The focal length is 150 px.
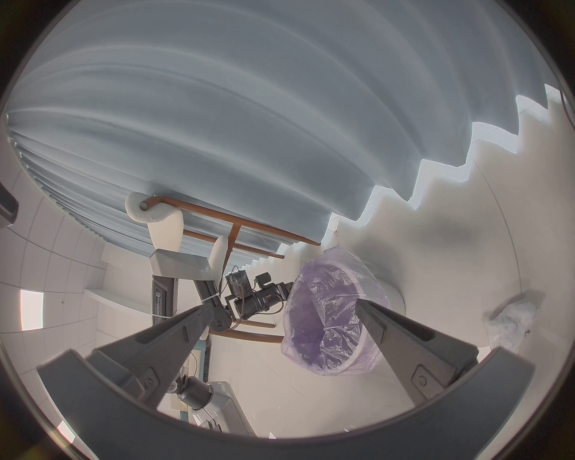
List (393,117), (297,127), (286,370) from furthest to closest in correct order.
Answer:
(286,370) → (297,127) → (393,117)

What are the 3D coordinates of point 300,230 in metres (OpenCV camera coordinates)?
(0.057, 0.003, 0.632)

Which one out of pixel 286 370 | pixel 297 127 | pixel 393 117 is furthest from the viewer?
pixel 286 370

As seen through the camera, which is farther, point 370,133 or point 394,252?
point 394,252

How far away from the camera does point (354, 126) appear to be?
0.787 feet

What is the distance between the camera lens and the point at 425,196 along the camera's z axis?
0.335m

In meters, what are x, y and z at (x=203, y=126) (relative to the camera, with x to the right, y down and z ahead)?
(-0.191, -0.235, 0.289)

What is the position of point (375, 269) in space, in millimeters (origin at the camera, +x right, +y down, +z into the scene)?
(275, 125, 433)

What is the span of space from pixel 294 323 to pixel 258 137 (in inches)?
17.48

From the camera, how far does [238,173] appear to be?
487 millimetres

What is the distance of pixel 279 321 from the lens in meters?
0.801

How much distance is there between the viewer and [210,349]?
7.843 feet

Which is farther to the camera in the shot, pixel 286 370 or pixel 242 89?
pixel 286 370

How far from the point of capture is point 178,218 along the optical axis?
1.899 ft

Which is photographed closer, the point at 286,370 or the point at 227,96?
the point at 227,96

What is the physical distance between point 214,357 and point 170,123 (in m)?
3.153

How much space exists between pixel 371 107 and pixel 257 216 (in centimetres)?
46.3

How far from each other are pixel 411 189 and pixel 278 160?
0.367m

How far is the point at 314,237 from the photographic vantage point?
0.667 meters

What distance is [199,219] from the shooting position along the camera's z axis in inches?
28.33

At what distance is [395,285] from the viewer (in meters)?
0.361

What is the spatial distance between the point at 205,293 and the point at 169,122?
17.34 inches

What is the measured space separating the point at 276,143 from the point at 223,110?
14.8 cm
